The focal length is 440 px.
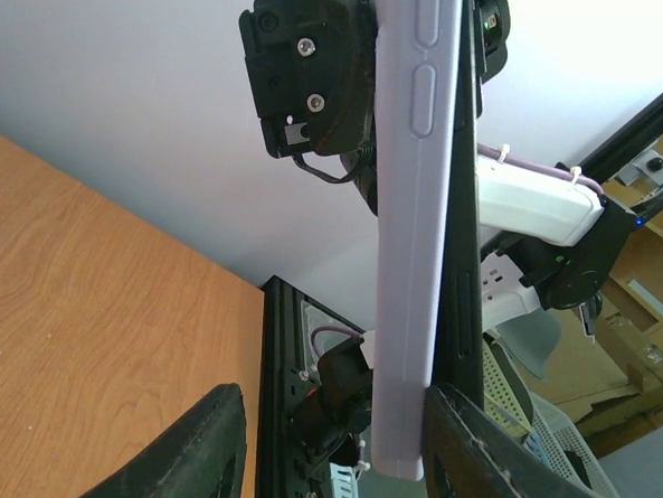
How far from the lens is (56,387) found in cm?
39.2

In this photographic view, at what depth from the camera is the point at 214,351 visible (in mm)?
567

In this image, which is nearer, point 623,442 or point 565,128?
point 565,128

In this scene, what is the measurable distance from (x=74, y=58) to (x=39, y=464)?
20.07 inches

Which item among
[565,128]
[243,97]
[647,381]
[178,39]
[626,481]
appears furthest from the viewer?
[647,381]

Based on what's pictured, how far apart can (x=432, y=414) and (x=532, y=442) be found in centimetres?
129.0

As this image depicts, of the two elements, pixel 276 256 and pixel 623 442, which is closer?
pixel 276 256

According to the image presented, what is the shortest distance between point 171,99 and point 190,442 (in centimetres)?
64.9

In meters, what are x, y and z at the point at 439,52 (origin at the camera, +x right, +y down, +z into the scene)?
(0.018, -0.033, 0.072)

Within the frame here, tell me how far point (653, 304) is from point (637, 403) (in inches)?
28.93

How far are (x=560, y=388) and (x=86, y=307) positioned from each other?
3.095 metres

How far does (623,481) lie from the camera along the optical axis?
255.7 cm

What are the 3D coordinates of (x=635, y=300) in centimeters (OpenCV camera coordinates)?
(224.4, 38.0, 322.6)

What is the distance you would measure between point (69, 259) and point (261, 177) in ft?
1.006

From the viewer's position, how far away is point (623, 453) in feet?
8.795

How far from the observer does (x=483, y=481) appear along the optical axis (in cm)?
6.1

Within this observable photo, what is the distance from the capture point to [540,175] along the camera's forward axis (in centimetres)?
37.8

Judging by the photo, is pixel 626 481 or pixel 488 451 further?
pixel 626 481

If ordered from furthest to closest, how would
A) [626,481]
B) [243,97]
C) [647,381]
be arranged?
[647,381] → [626,481] → [243,97]

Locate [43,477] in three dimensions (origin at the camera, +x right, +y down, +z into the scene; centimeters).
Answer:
(-22.7, 18.0, 33.7)

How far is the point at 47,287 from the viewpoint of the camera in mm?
461

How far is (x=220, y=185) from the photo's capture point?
0.706 meters

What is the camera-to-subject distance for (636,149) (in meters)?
0.718
